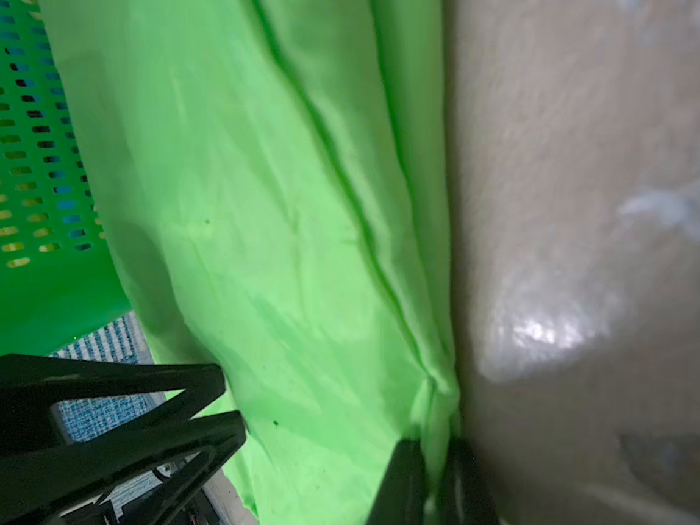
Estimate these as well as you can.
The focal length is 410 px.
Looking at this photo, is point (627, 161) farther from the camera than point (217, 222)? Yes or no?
no
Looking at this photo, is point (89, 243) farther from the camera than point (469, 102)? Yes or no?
yes
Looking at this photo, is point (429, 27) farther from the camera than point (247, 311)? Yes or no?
no
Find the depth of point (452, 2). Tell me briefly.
Roughly 6.3cm from the viewpoint.
